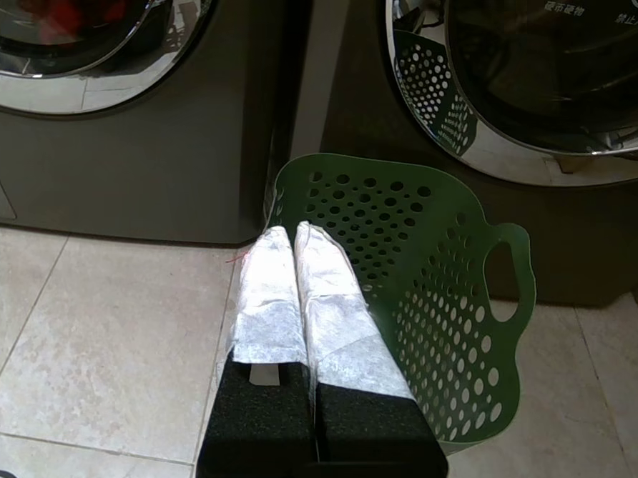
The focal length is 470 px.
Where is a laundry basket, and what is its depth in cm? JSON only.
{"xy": [400, 213], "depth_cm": 71.0}
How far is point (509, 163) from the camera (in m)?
0.623
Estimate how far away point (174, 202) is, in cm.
83.7
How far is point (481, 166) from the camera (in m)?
0.634
